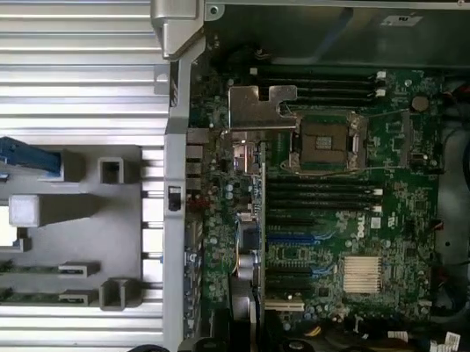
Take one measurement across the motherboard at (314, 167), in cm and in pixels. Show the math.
True span ≈ 30.5 cm
Edge pixels: (311, 323), (317, 68)
Span in pixels = √((317 - 311)² + (323 - 68)²) = 255 px
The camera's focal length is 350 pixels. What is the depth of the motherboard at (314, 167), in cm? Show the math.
Distance from the camera = focal length · true span / span in pixels = 350 · 30.5 / 255 = 41.9 cm
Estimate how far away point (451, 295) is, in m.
0.42
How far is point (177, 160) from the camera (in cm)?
26.7
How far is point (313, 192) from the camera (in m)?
0.41
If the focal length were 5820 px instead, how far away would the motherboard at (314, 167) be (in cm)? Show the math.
Distance from the camera = focal length · true span / span in pixels = 5820 · 30.5 / 255 = 696.1 cm
